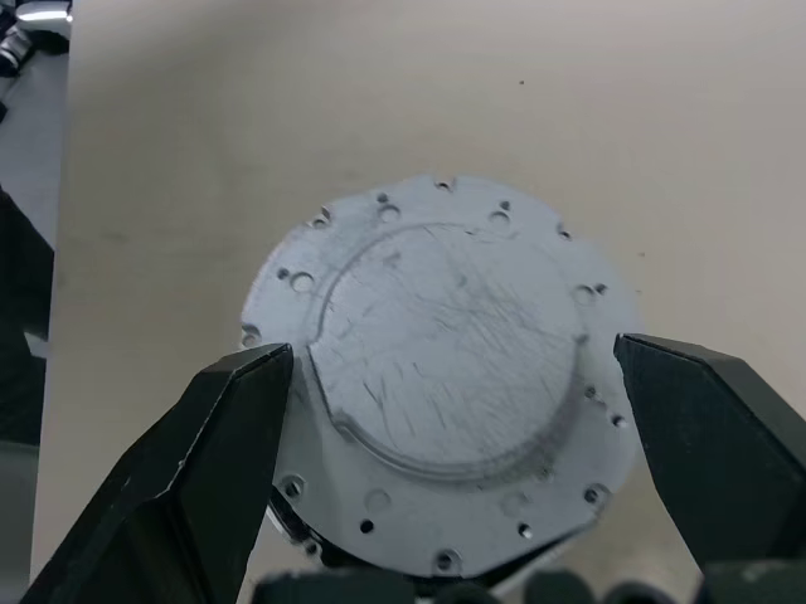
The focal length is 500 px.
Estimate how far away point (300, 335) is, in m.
0.103
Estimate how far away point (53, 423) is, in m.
0.162
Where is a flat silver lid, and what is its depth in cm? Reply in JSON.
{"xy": [441, 379], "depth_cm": 9.8}
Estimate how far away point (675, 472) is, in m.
0.080
